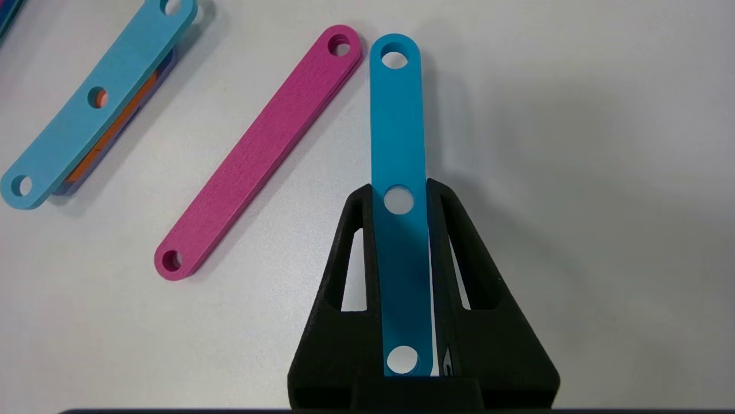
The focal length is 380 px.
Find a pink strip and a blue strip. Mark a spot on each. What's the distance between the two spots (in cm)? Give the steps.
Pink strip: at (322, 72), depth ≈ 14.8 cm
Blue strip: at (151, 33), depth ≈ 15.3 cm
Difference in the image plane ≈ 7.4 cm
Depth difference = 15.3 − 14.8 = 0.5 cm
Straight-line distance = √(difference in the image plane² + depth difference²) = √(7.4² + 0.5²) = 7.4 cm
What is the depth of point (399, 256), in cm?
16.4
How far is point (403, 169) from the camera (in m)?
0.170
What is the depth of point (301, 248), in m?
0.154
